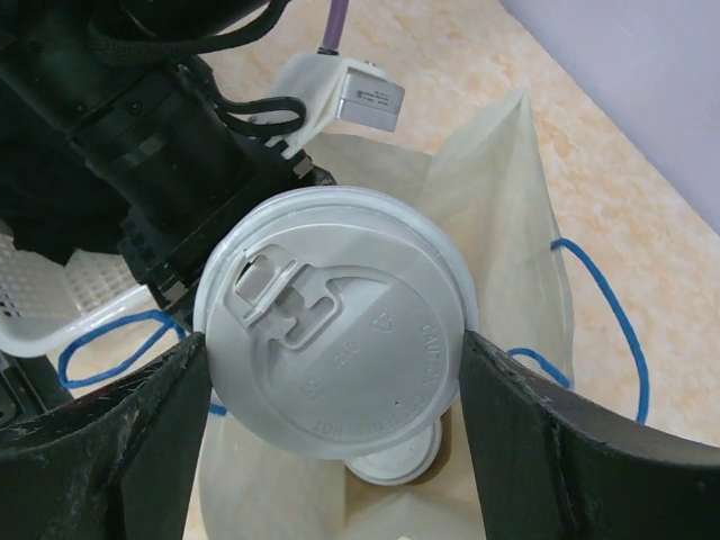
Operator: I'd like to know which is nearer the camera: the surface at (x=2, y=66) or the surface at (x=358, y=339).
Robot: the surface at (x=358, y=339)
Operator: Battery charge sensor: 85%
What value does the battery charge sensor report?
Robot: The battery charge sensor reports 85%.
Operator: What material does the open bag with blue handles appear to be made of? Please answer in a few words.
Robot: Pale paper
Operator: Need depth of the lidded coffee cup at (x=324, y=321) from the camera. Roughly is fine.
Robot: about 0.14 m
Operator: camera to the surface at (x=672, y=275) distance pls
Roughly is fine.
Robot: about 0.59 m
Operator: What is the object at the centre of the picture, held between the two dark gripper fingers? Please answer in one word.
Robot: Cup
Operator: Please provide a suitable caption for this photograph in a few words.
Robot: Gripper holding lidded cup above paper bag
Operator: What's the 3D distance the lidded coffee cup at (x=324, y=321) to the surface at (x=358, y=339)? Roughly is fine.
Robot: about 0.01 m
